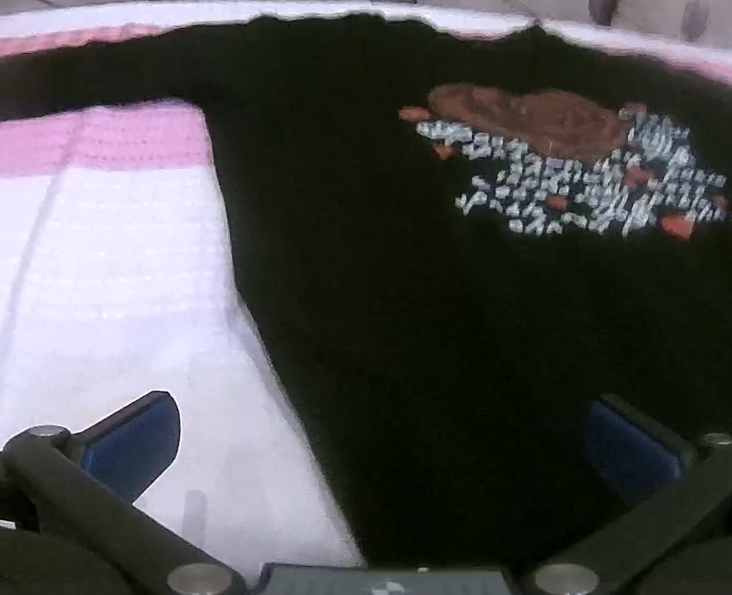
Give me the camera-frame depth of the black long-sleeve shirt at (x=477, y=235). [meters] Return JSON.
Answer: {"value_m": 0.289}
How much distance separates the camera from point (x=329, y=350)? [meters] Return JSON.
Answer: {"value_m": 0.227}
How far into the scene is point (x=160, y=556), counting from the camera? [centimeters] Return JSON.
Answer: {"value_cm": 6.8}
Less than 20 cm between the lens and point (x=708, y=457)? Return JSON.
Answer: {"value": true}
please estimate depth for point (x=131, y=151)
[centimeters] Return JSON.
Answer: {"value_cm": 33.8}
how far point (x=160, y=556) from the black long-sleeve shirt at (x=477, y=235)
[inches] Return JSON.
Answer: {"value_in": 9.5}
